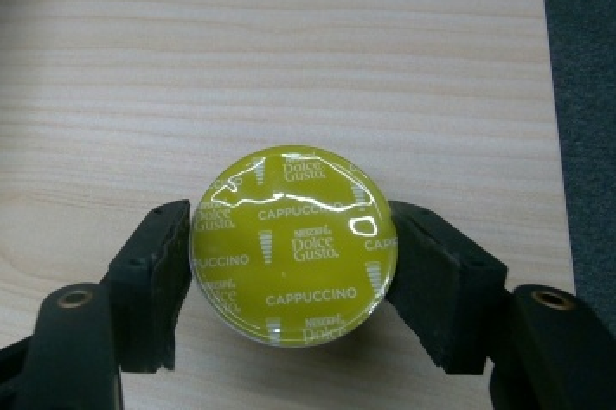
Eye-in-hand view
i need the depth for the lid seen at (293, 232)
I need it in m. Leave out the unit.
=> 0.082
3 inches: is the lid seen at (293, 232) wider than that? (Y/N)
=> N
